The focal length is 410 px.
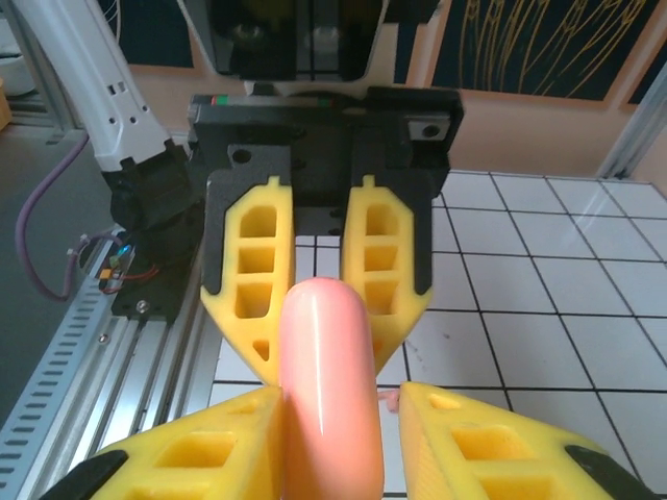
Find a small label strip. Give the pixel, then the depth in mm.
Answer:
[220, 101], 141 mm

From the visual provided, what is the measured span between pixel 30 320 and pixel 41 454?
158 millimetres

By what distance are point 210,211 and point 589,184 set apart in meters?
0.777

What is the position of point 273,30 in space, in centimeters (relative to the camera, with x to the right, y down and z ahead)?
(-1.3, -5.0, 9.2)

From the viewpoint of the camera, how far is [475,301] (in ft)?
1.664

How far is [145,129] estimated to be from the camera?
39.1 centimetres

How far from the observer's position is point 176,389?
1.316 ft

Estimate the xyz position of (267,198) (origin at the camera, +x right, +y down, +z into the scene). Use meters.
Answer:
(-0.020, -0.017, 0.124)

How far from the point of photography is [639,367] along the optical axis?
45.7cm

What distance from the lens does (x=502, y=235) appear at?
0.600 m

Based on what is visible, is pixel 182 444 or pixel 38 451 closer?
pixel 182 444

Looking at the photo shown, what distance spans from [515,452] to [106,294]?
490 mm

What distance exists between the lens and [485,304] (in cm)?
50.5

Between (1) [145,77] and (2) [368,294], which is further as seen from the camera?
(1) [145,77]

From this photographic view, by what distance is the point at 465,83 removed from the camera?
688mm

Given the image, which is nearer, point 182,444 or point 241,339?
point 182,444

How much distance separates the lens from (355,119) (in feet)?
0.451

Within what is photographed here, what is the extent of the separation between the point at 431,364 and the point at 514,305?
14.7 centimetres
